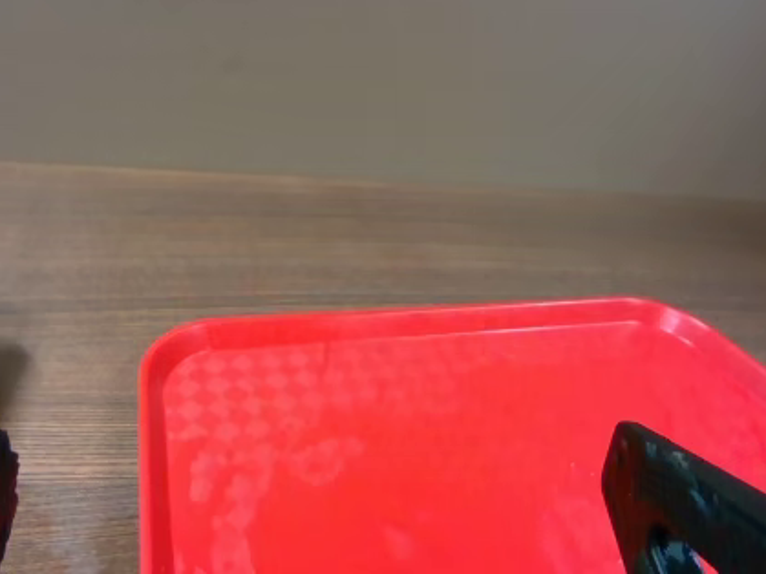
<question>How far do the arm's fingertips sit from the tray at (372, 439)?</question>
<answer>0.238 m</answer>
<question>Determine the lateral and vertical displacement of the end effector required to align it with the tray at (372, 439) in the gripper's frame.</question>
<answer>right 0.034 m, then down 0.162 m</answer>
